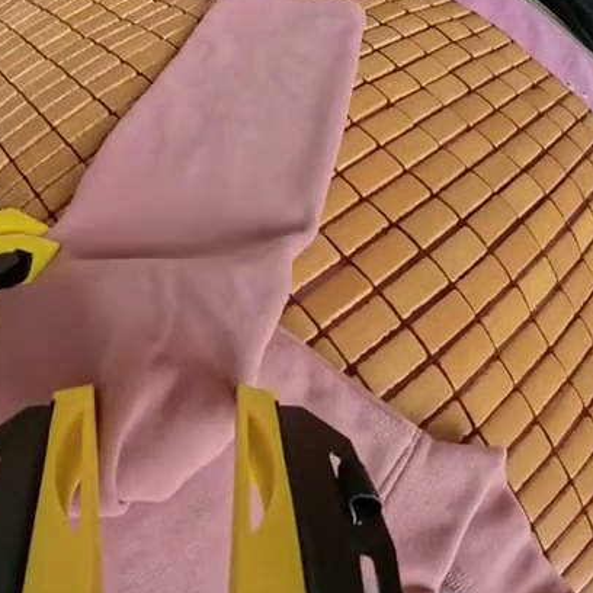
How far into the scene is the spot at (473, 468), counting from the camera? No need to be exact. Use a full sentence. In camera coordinates, the spot at (473, 468) has a depth of 168 mm.
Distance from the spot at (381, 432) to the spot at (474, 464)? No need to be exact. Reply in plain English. Straight-line distance, the spot at (474, 464) to the spot at (381, 432): 47 mm.
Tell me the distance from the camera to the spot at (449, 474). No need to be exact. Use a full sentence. In camera coordinates, the spot at (449, 474) has a depth of 166 mm.
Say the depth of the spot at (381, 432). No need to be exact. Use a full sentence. In camera coordinates, the spot at (381, 432) has a depth of 169 mm.
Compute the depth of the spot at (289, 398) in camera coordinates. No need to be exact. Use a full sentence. From the lens, the spot at (289, 398) is about 167 mm away.
